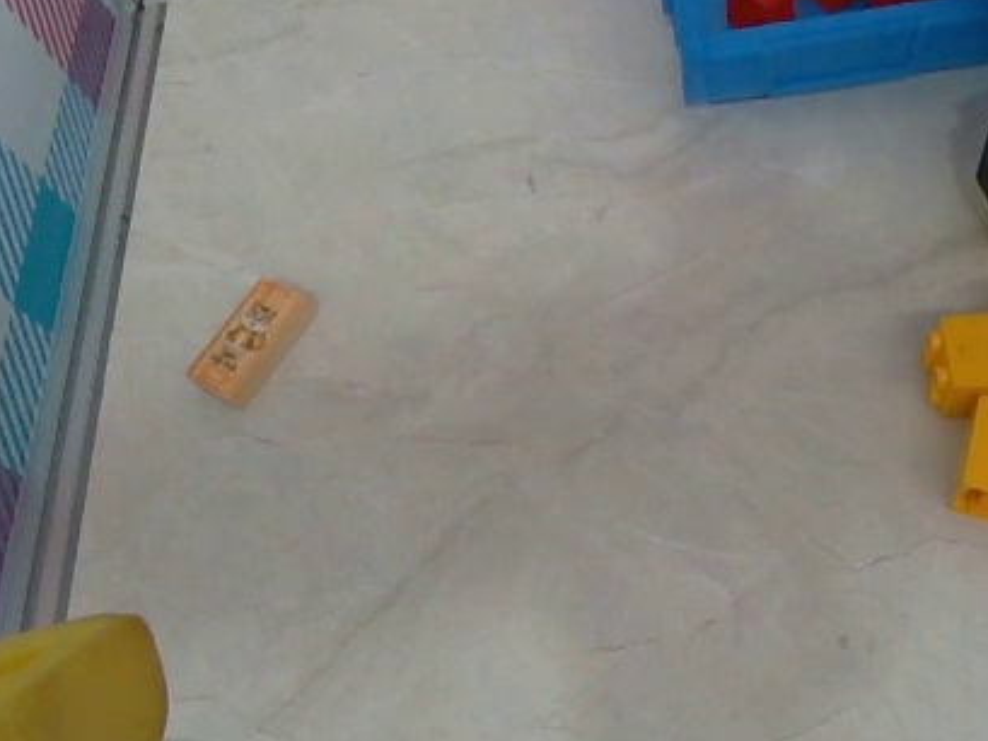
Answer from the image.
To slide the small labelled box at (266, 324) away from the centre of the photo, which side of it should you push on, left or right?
right
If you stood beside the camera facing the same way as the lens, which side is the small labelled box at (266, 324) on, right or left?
left
